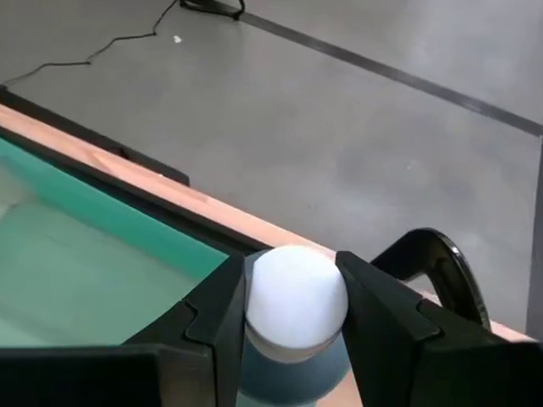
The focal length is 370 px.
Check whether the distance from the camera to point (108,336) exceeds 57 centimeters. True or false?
False
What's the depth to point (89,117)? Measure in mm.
About 1331 millimeters.
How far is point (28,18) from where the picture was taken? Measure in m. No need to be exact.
Roughly 1.53 meters.
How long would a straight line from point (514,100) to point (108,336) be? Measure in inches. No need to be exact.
~76 inches
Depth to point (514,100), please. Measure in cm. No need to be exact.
Its depth is about 167 centimeters.
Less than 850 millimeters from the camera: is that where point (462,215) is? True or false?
False
